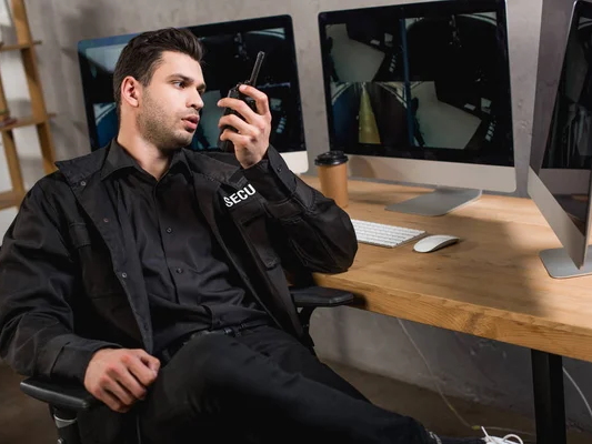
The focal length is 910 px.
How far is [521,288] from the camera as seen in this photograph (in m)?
1.79

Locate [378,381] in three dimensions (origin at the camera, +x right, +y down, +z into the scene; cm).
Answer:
(29, 56, 319)

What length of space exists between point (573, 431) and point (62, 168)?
65.3 inches

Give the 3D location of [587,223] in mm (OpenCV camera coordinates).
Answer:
(497, 3, 1556)

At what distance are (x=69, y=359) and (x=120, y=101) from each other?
2.41 feet

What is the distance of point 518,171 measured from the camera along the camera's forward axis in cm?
262

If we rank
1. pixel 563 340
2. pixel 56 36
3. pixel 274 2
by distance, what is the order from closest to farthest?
1. pixel 563 340
2. pixel 274 2
3. pixel 56 36

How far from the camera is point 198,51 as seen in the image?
223 cm

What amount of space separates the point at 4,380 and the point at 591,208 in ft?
8.58

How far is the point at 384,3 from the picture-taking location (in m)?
2.78

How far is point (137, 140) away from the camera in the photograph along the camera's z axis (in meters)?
2.19

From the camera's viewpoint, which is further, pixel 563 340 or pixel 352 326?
pixel 352 326

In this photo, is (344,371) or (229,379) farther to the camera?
(344,371)

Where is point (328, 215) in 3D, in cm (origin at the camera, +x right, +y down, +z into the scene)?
(7, -1, 205)

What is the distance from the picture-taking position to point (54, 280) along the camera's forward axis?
1987mm

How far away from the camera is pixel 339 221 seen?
2045 mm

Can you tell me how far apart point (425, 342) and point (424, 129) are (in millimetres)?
942

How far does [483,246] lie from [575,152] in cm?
49

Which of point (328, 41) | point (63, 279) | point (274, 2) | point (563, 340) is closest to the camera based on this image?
point (563, 340)

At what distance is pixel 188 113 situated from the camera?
2146 mm

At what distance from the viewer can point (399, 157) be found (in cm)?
245

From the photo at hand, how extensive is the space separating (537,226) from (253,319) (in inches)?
27.9

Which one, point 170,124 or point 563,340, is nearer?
point 563,340
